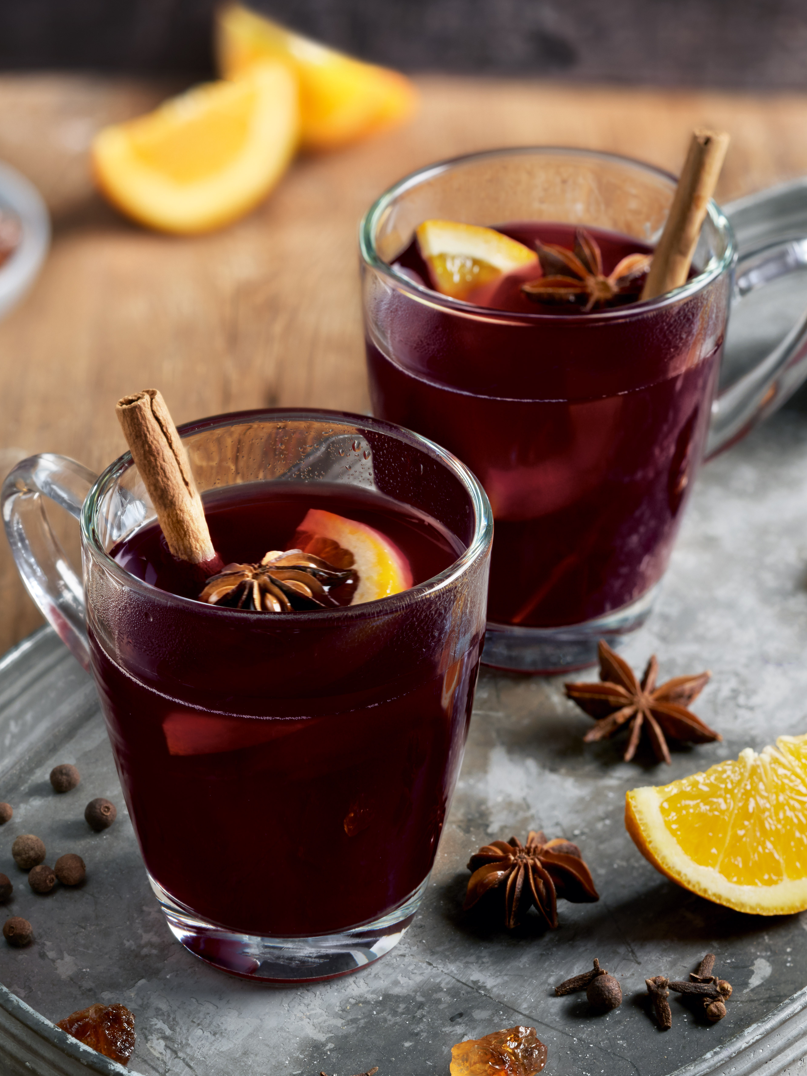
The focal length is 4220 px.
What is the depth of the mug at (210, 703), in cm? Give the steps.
Endpoints: (263, 409), (260, 980)
Physical size ≈ 12.2 cm
Apparent size = √((263 - 260)² + (980 - 409)²) = 571 px
Distance = focal length · physical size / apparent size = 4220 · 12.2 / 571 = 90.2 cm
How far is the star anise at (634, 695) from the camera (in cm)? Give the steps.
Endpoints: (564, 686), (705, 686)
Physical size ≈ 3.3 cm
Apparent size = 705 - 564 = 141 px
Distance = focal length · physical size / apparent size = 4220 · 3.3 / 141 = 98.8 cm
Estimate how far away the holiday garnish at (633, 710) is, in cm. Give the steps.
Endpoints: (565, 683), (707, 682)
Physical size ≈ 3.3 cm
Apparent size = √((707 - 565)² + (683 - 682)²) = 142 px
Distance = focal length · physical size / apparent size = 4220 · 3.3 / 142 = 98.1 cm
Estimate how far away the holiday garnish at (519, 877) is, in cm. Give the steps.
Endpoints: (465, 895), (598, 895)
Physical size ≈ 2.9 cm
Apparent size = 598 - 465 = 133 px
Distance = focal length · physical size / apparent size = 4220 · 2.9 / 133 = 92.0 cm
